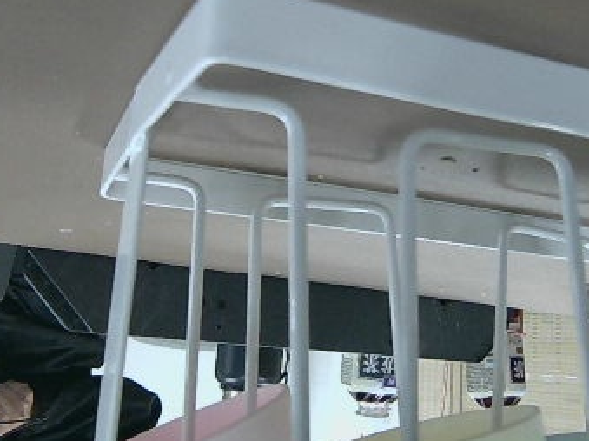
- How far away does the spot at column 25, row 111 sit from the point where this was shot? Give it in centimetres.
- 21.5 cm
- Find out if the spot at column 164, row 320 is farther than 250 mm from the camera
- yes
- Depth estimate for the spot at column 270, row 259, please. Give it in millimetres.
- 470 mm
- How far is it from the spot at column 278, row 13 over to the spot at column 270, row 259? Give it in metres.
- 0.344 m
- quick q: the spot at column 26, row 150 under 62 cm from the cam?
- yes
